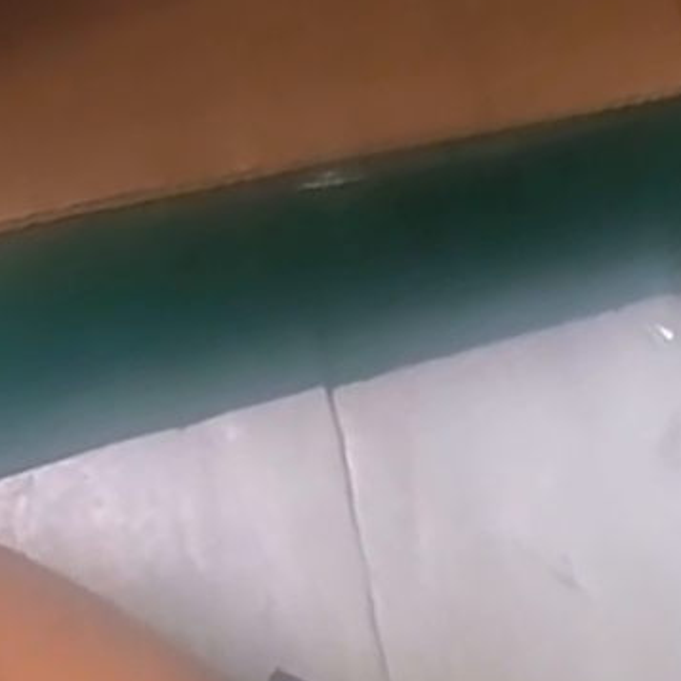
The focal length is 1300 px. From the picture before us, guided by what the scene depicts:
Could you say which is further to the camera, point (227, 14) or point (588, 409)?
point (227, 14)

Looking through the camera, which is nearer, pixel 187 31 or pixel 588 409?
pixel 588 409

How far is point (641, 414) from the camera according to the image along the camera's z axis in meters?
0.39

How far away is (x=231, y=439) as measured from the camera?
1.308ft

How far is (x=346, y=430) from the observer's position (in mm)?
396

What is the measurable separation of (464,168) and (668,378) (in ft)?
0.39

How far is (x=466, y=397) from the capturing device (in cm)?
39.8

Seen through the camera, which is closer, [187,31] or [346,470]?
[346,470]

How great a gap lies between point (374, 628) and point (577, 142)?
0.635 feet

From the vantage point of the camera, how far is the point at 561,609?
374mm

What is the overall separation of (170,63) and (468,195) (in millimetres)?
120

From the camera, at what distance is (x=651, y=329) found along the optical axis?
39.9cm

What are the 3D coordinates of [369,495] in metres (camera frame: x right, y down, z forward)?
(0.009, 0.044, 0.388)

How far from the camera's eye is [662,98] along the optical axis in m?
0.46

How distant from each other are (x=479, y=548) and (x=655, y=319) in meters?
0.09

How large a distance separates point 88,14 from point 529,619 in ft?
0.90

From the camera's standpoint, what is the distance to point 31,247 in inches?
18.11

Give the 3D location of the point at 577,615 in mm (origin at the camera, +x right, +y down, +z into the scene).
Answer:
(66, 75, 373)

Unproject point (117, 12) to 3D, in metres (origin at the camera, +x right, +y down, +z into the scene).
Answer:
(-0.085, -0.124, 0.488)

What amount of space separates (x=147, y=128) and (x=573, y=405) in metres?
0.18

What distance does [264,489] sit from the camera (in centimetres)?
39.1
